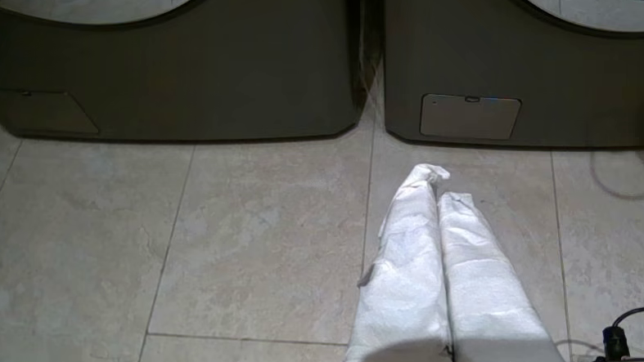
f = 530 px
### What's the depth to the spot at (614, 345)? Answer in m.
Roughly 0.594m.

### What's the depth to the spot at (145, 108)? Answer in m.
Roughly 1.038m.

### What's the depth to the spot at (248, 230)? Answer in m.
Roughly 1.023m.

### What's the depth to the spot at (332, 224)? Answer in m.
Roughly 1.004m.

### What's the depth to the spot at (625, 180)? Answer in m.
Roughly 0.963m.

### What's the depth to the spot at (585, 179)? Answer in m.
Roughly 0.978m.

